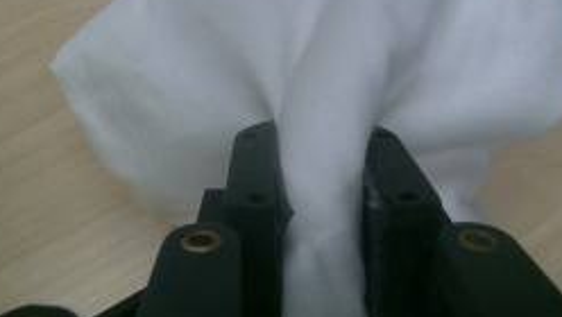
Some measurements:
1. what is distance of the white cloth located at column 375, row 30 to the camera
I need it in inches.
Estimated at 3.9 inches.
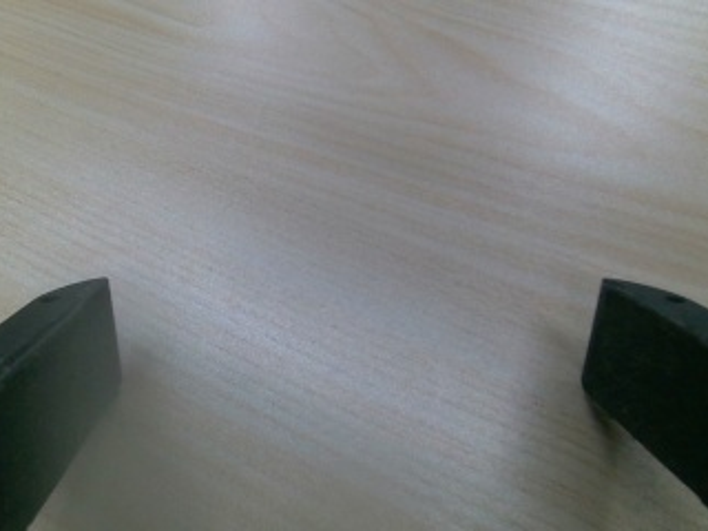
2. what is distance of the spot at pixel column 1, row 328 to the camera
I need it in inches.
Estimated at 2.4 inches.
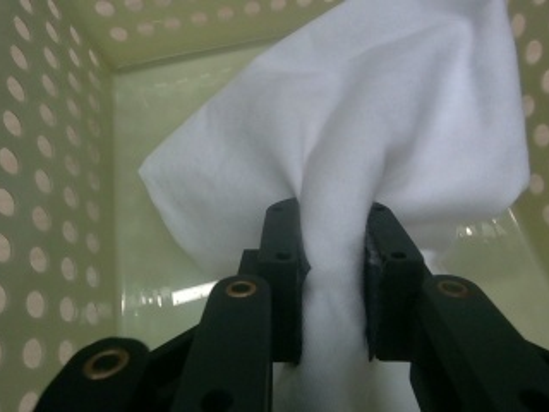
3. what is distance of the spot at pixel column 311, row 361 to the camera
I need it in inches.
Estimated at 3.3 inches.
